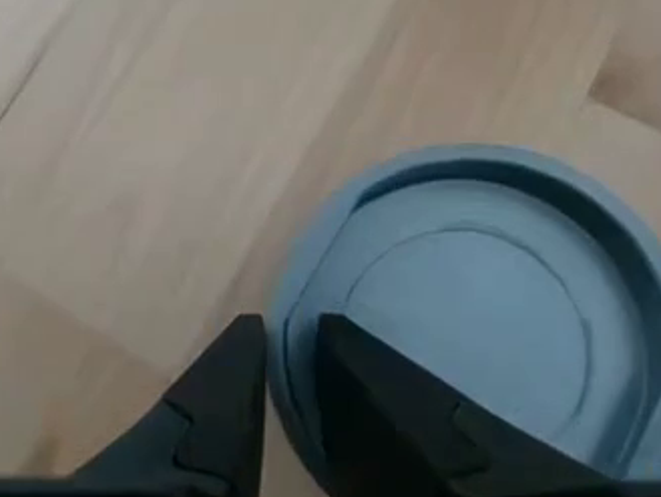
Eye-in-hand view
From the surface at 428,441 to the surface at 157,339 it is six centimetres.
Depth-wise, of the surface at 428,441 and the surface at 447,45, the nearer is the surface at 428,441.
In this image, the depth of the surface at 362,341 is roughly ten centimetres.
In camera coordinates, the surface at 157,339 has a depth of twelve centimetres.
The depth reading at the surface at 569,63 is thirteen centimetres.
